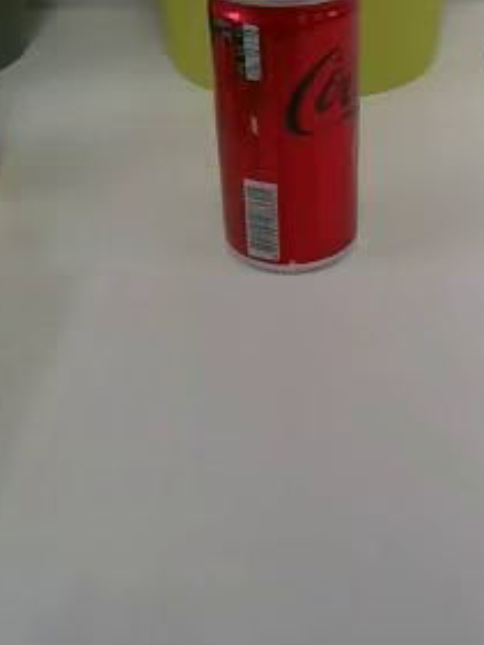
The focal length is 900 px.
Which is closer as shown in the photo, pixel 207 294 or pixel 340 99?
pixel 340 99

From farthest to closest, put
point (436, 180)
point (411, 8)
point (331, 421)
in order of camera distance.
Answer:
point (411, 8), point (436, 180), point (331, 421)

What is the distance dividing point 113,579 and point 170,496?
3.0 centimetres

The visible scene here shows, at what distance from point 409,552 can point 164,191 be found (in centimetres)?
21.8

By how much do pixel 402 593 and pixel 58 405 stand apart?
0.125 m

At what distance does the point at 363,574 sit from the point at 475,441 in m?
0.060

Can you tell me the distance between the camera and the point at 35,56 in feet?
1.797

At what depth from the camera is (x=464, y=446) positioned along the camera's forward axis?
10.47 inches

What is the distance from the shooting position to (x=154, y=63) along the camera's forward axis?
1.735 feet

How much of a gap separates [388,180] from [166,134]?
0.388 feet

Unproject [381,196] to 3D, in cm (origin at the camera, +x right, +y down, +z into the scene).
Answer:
(6.1, -5.5, 38.9)

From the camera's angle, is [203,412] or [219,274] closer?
[203,412]

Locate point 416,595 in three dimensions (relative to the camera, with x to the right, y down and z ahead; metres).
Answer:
(0.044, 0.068, 0.226)

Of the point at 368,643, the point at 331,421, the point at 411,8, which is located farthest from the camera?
the point at 411,8

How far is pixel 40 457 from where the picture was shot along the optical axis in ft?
0.896

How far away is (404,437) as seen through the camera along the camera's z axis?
0.887 feet

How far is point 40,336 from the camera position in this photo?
0.321 meters

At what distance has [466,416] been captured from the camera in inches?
10.86

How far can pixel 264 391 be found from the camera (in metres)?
0.291

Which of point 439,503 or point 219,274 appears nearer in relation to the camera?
point 439,503

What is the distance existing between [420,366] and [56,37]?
0.383m

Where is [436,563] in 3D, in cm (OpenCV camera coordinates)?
(5.1, 6.2, 23.4)

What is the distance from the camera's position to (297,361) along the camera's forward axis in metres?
0.302
